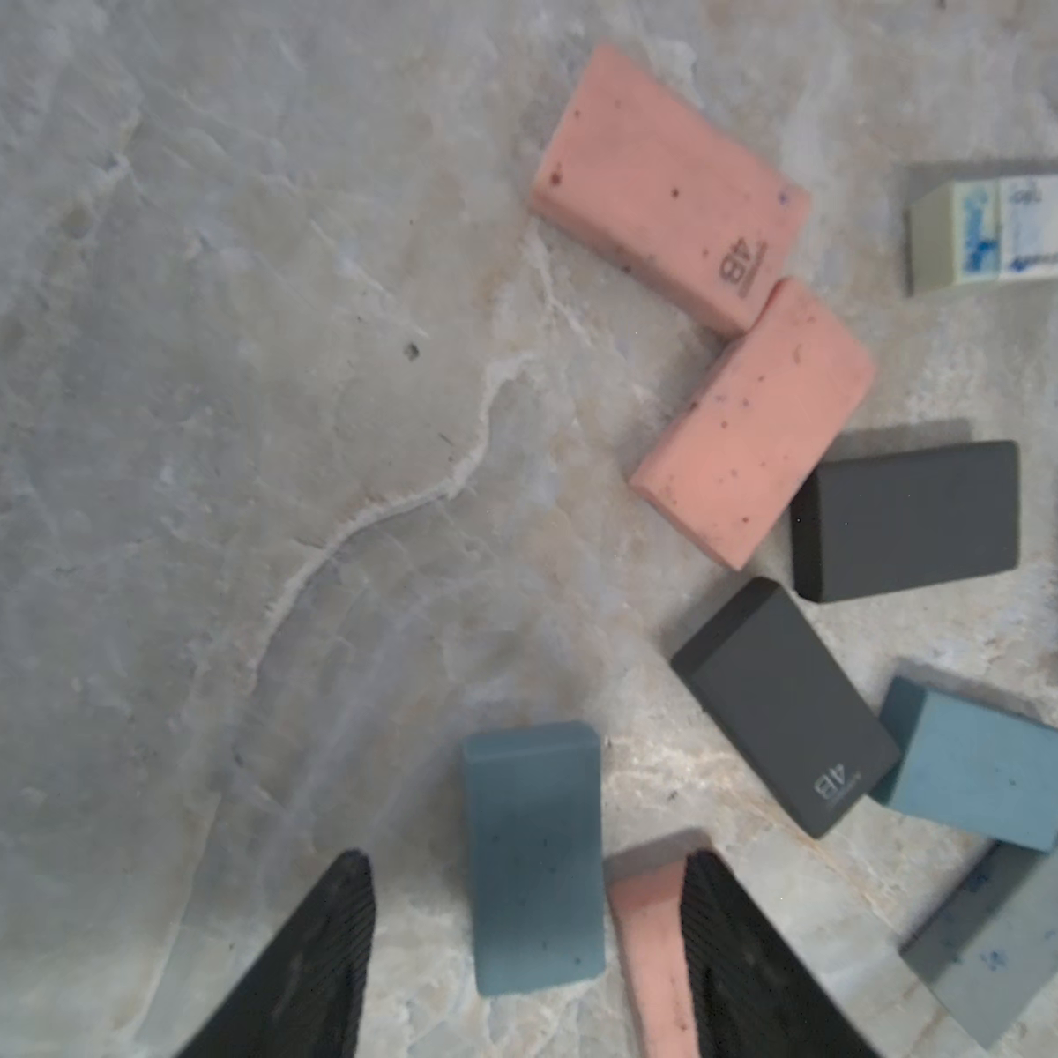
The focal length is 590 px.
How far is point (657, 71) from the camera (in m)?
0.104
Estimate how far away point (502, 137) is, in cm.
10.1
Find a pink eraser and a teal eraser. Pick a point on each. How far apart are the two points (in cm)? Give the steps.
Pink eraser: at (646, 942), depth ≈ 11.3 cm
Teal eraser: at (536, 916), depth ≈ 10.8 cm
Gap in the image plane ≈ 2.2 cm
Depth gap = 11.3 - 10.8 = 0.5 cm
Distance = √(gap in the image plane² + depth gap²) = √(2.2² + 0.5²) = 2.3 cm
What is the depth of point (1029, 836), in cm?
12.7
